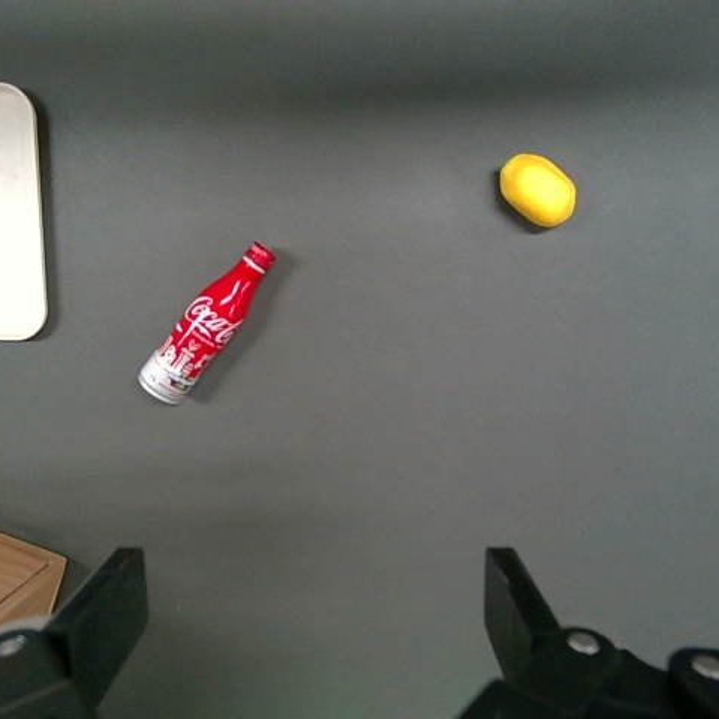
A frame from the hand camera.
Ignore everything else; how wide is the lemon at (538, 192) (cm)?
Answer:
approx. 5.9cm
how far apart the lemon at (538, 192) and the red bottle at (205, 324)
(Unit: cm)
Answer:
approx. 35.1cm
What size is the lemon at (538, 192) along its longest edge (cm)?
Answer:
approx. 8.6cm
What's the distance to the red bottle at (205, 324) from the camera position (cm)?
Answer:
approx. 57.8cm
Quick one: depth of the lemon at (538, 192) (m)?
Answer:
approx. 0.559m
